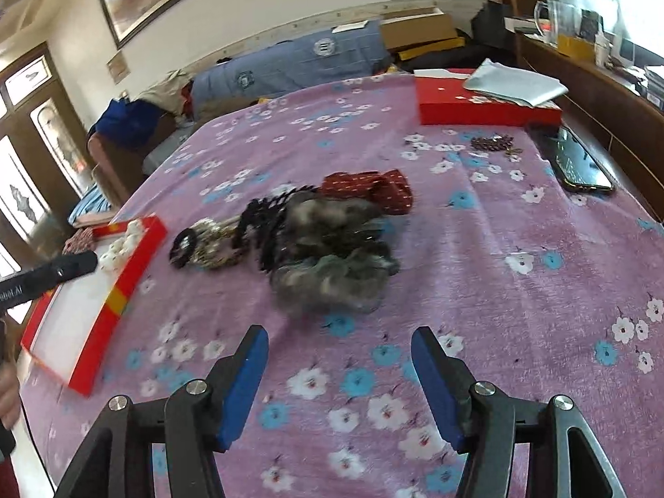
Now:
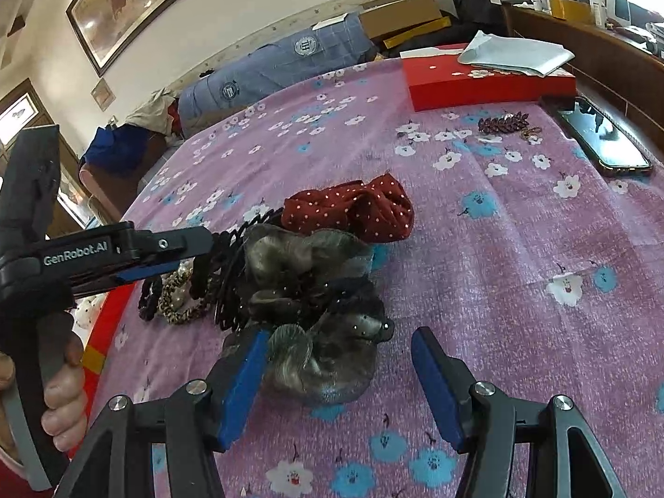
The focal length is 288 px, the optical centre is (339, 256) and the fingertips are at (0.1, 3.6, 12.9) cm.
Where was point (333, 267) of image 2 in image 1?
[359, 223]
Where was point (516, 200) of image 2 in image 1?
[491, 200]
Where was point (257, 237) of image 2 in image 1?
[302, 199]
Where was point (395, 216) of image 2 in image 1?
[401, 197]
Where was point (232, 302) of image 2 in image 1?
[274, 247]
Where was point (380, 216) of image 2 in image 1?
[391, 195]
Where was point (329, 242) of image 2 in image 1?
[360, 205]
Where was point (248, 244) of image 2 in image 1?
[293, 204]
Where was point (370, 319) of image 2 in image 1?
[384, 259]
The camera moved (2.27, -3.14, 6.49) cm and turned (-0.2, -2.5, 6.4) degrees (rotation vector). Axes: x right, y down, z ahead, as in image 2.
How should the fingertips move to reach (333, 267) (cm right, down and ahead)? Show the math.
Same point in image 1: (359, 223)
Lens distortion: small
With the camera's turn undone = (359, 223) rotated by (0.2, 2.5, -6.4) degrees = (368, 219)
Parallax in y = 219 - 267 = -48 px
Pixels from centre = 219 - 256 = -37 px
Depth = (focal length * move down - pixels from centre * move ahead) / parallax = (288 * (-3.14) - (-37) * 6.49) / (-48) = (-904.32 - (-240.13)) / (-48) = -664.19 / (-48) = 13.8 cm
Right of the camera = (x - centre x) * depth / focal length = (333 - 339) * 13.8 / 288 = -0.3 cm
Down from the camera = (y - centre y) * depth / focal length = (267 - 256) * 13.8 / 288 = 0.5 cm
From the fingertips = (right, down, depth) - fingertips = (-0.3, 0.5, 13.8) - (0.1, 3.6, 12.9) = (-0.4, -3.1, 0.9) cm
Would the fingertips close on that exact spot? no
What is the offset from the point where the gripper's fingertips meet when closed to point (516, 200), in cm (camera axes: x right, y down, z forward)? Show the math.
Same point in image 1: (491, 200)
Lens distortion: too large to triangulate
Depth ≈ 18.0 cm
Right of the camera ≈ 13.1 cm
Down from the camera ≈ -4.1 cm
From the fingertips = (right, down, depth) - fingertips = (13.1, -4.1, 18.0) - (0.1, 3.6, 12.9) = (13.0, -7.7, 5.1) cm
Would the fingertips close on that exact spot? no
